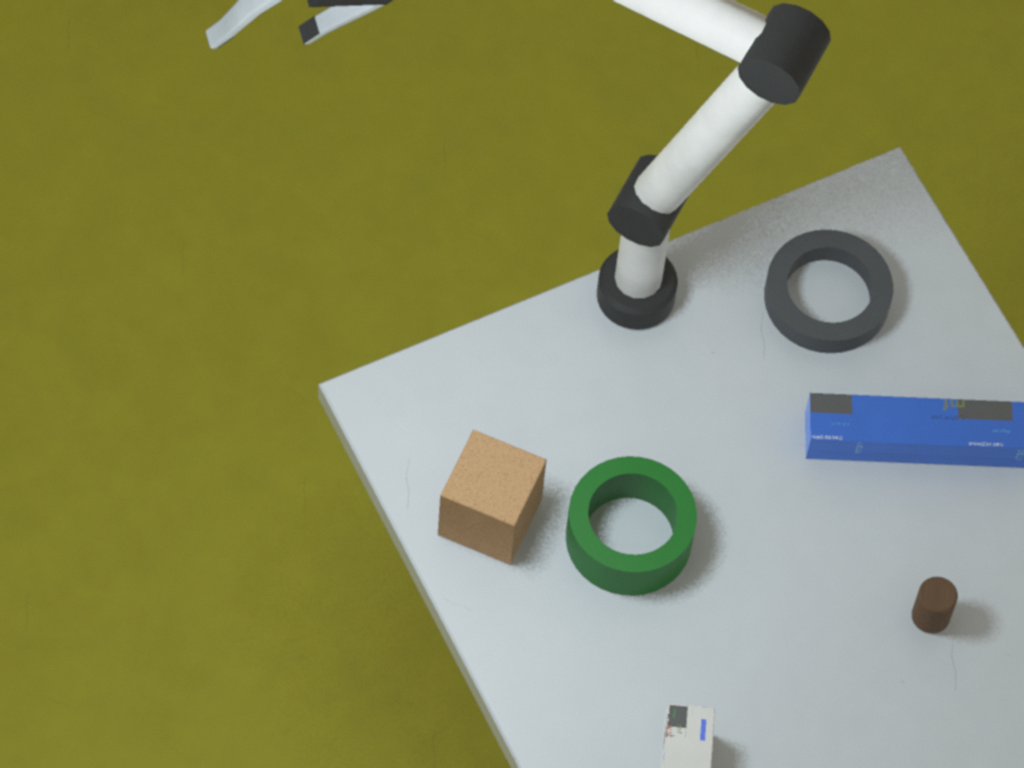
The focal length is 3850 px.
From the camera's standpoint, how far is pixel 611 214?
3.24m

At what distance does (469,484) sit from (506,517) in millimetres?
43

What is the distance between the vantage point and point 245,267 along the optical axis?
4377 mm

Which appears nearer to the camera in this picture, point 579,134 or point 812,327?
point 812,327

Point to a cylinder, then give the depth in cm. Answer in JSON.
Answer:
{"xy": [934, 605], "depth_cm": 322.4}

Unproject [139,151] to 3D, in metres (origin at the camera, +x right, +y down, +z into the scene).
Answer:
(-0.430, -0.268, 4.442)

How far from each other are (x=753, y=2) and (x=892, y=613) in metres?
1.46

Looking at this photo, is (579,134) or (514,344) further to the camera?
(579,134)

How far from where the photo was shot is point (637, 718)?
10.547 ft

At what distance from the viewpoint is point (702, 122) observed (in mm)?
3084

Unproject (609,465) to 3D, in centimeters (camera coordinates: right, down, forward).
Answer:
(8.3, 6.9, 327.0)

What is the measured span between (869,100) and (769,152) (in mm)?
141

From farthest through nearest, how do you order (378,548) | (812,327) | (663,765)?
(378,548) → (812,327) → (663,765)

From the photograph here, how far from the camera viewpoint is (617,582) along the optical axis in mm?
3246

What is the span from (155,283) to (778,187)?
2.390ft

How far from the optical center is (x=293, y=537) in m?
4.22

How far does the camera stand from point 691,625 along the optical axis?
3257mm

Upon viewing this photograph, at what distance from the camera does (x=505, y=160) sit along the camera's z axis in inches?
175.53
